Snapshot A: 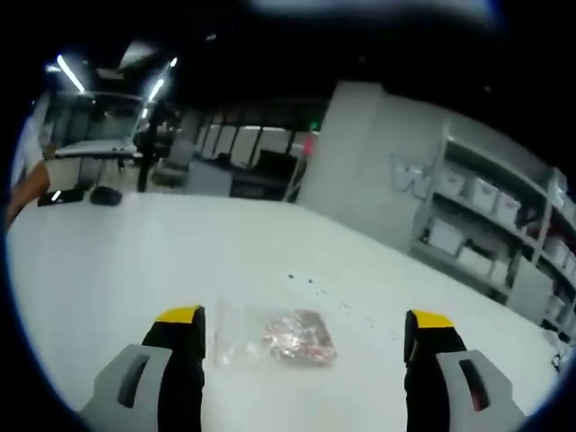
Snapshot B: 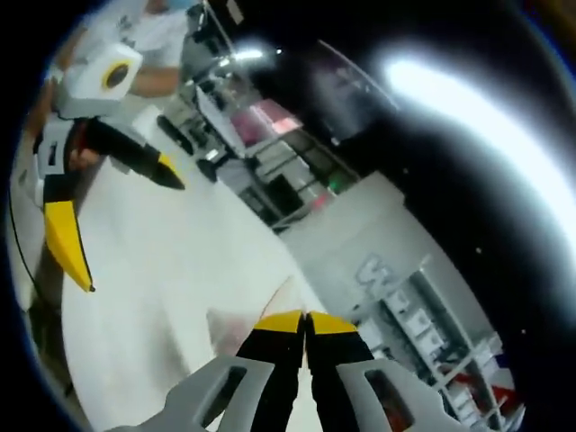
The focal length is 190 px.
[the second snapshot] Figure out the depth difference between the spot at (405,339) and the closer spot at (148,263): 1.87m
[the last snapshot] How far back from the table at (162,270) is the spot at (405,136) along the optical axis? 1.96m
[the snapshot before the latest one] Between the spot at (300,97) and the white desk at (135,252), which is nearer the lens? the white desk at (135,252)
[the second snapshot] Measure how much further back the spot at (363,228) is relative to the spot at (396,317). 1.05m
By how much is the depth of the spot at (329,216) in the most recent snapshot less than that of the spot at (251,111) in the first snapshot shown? 0.78m
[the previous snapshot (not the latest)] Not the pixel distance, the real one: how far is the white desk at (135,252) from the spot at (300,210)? 0.77m
